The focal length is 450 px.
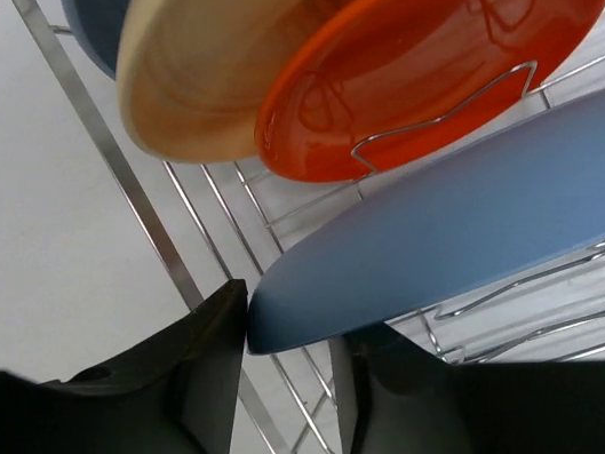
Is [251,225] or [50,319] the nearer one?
[251,225]

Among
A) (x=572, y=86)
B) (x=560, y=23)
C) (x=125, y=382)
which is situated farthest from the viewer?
(x=572, y=86)

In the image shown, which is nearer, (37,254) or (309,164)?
(309,164)

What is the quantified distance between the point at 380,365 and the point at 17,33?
370 mm

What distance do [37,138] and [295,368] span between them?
0.861 ft

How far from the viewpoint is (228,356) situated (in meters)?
0.113

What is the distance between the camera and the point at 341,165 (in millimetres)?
225

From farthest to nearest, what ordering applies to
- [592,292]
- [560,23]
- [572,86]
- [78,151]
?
[78,151], [592,292], [572,86], [560,23]

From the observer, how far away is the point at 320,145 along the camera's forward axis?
21.1 cm

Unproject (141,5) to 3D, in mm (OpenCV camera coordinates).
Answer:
(-41, -56, 114)

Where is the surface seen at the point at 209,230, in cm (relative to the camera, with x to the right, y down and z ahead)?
(-6.6, 0.3, 32.1)

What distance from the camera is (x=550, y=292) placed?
275 mm

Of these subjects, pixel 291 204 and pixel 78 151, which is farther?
pixel 78 151

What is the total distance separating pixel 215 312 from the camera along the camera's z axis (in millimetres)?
110

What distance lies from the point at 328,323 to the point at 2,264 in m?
0.381

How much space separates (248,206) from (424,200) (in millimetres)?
223

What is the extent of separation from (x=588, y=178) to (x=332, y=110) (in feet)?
0.443

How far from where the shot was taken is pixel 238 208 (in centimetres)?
31.3

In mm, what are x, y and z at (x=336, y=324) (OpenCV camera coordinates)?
(8, 22, 100)

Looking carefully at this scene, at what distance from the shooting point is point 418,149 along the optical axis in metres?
0.239

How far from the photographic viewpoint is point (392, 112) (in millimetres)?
218

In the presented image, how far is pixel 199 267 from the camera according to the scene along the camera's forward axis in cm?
33.1

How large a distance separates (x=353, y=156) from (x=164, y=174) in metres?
0.158
